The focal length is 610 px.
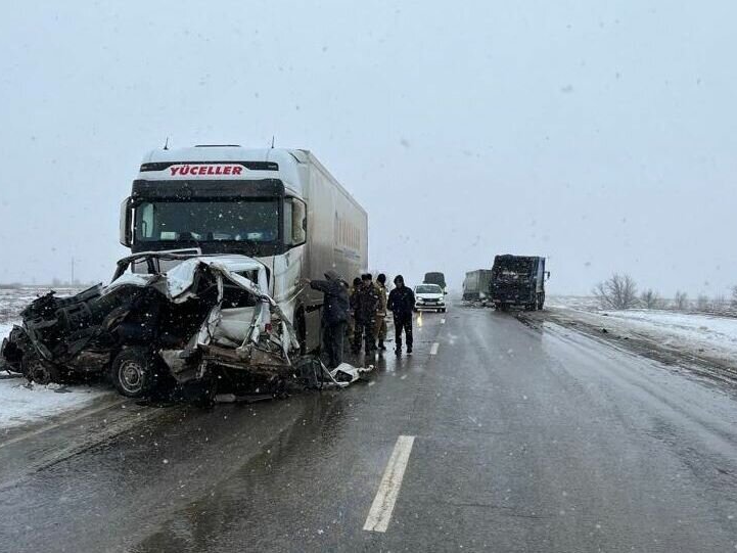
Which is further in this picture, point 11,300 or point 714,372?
point 11,300

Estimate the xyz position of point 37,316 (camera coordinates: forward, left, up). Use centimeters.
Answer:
(846, 453, -55)

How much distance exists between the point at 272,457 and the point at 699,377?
833 cm

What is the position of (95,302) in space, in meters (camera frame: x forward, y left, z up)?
(8.37, 3.70, -0.35)

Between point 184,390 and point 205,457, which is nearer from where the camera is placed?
point 205,457

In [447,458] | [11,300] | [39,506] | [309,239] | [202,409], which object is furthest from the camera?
[11,300]

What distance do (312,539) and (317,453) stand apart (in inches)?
73.9

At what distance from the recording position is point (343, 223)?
580 inches

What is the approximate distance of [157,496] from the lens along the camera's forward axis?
452cm

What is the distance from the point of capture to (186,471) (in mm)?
5090

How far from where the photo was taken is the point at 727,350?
15.5 meters

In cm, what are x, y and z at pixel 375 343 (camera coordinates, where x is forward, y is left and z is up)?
(1401, -17, -156)

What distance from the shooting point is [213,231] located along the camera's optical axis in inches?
380

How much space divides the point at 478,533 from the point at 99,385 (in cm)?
686

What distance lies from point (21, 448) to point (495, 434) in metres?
4.57

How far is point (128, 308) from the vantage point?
26.8 feet

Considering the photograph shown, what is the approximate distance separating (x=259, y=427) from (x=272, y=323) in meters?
1.86

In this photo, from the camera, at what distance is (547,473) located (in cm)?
498

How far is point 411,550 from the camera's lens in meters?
3.56

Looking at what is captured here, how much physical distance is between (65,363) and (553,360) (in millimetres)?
8883

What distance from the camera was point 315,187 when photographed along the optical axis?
11413 mm

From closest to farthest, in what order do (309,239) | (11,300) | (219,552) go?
1. (219,552)
2. (309,239)
3. (11,300)

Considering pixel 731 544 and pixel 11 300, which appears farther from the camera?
pixel 11 300
